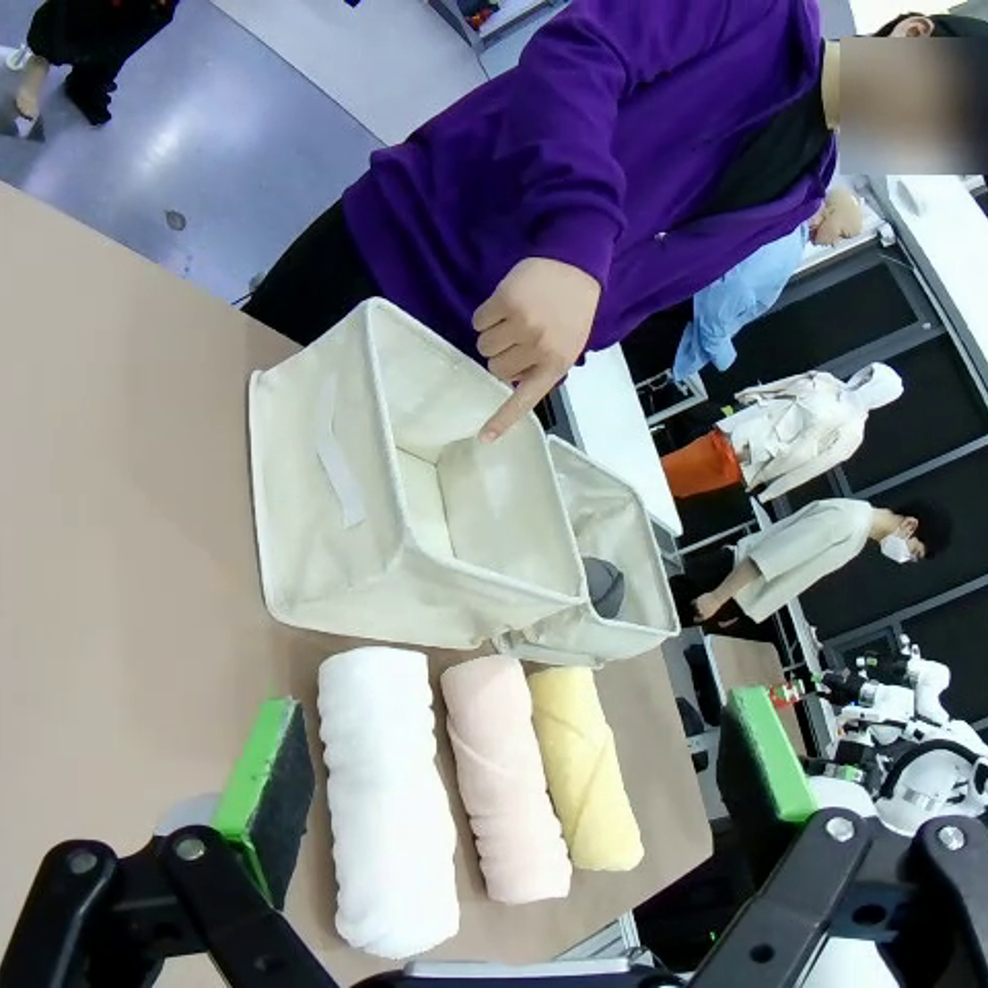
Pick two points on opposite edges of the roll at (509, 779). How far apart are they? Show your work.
Real size ≈ 7.2 cm
Opposite edges: (460, 792), (542, 772)
Apparent size = sqrt((542 - 460)^2 + (792 - 772)^2) = 84 px
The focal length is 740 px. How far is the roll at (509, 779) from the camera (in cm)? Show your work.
Distance = focal length * real size / apparent size = 740 * 7.2 / 84 = 63.4 cm
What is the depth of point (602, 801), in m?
0.705
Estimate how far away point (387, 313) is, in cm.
56.6
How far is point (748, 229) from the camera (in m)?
0.821
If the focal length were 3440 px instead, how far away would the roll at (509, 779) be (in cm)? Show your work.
Distance = focal length * real size / apparent size = 3440 * 7.2 / 84 = 294.9 cm
